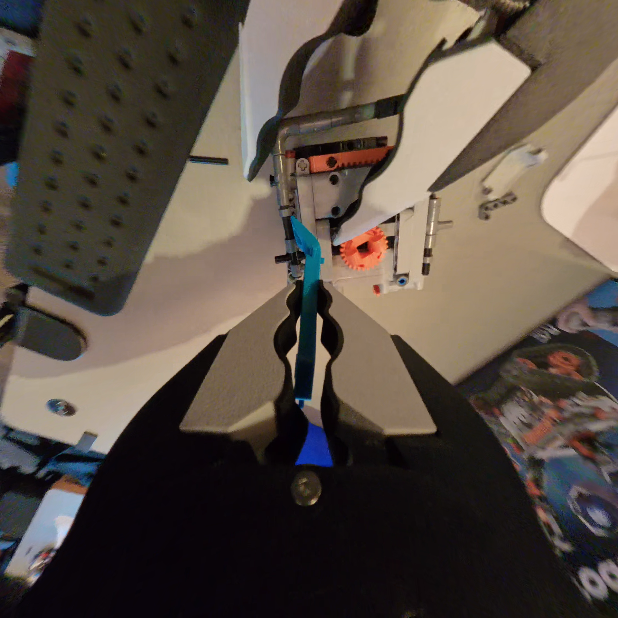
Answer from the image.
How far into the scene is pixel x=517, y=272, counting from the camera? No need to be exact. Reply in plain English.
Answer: Measured from the camera, pixel x=517, y=272 is 0.29 meters away.
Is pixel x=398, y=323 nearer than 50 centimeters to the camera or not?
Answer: Yep
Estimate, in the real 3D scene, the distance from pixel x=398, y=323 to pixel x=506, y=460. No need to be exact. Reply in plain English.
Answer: The estimated distance from pixel x=506, y=460 to pixel x=398, y=323 is 0.26 meters.
